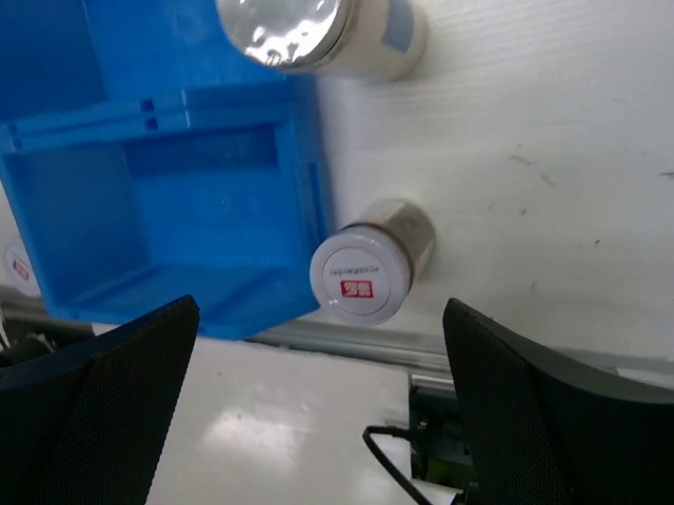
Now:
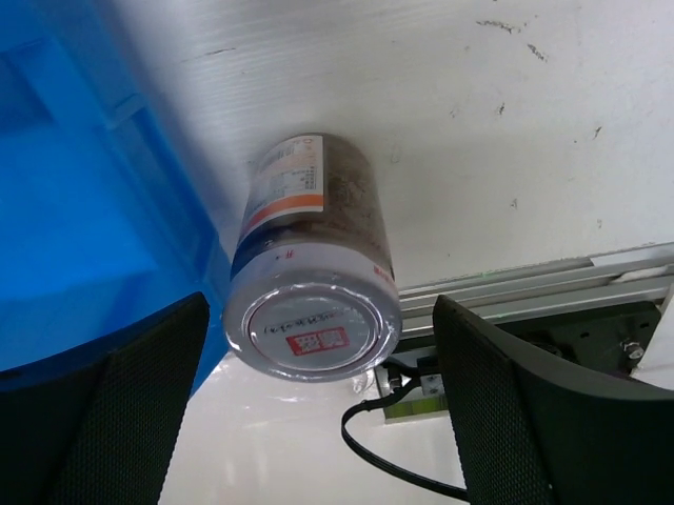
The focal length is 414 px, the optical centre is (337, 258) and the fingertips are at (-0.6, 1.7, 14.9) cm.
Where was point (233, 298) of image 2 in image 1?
[324, 247]
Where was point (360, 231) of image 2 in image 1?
[402, 243]
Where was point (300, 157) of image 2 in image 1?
[387, 205]
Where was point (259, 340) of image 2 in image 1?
[326, 278]
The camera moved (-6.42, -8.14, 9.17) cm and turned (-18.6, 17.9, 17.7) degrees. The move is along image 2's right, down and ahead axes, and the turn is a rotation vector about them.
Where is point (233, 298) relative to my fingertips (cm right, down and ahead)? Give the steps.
Same point in image 1: (324, 247)
Lens distortion: small
With the camera's turn undone = (324, 247) rotated by (18.6, -17.9, -17.7) degrees = (159, 129)
Parallax in y = 129 - 298 = -169 px
Pixels from centre = 129 - 258 = -129 px
Depth = (focal length * move down - pixels from centre * move ahead) / parallax = (414 * (-8.14) - (-129) * 9.17) / (-169) = (-3369.96 - (-1182.93)) / (-169) = -2187.03 / (-169) = 12.9 cm
Right of the camera = (x - centre x) * depth / focal length = (233 - 337) * 12.9 / 414 = -3.2 cm
Down from the camera = (y - centre y) * depth / focal length = (298 - 258) * 12.9 / 414 = 1.2 cm
Offset = (right, down, depth) - fingertips = (-3.2, 1.2, 12.9) - (-0.6, 1.7, 14.9) = (-2.6, -0.5, -2.0) cm
Would closing now pinch that exact spot? maybe
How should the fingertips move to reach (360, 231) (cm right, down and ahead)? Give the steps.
Same point in image 1: (402, 243)
Lens distortion: small
With the camera's turn undone = (402, 243) rotated by (18.6, -17.9, -17.7) degrees = (242, 102)
Parallax in y = 102 - 231 = -129 px
Pixels from centre = 102 - 258 = -156 px
Depth = (focal length * move down - pixels from centre * move ahead) / parallax = (414 * (-8.14) - (-156) * 9.17) / (-129) = (-3369.96 - (-1430.52)) / (-129) = -1939.44 / (-129) = 15.0 cm
Right of the camera = (x - centre x) * depth / focal length = (360 - 337) * 15.0 / 414 = 0.8 cm
Down from the camera = (y - centre y) * depth / focal length = (231 - 258) * 15.0 / 414 = -1.0 cm
Offset = (right, down, depth) - fingertips = (0.8, -1.0, 15.0) - (-0.6, 1.7, 14.9) = (1.4, -2.7, 0.1) cm
Would closing now pinch that exact spot? no
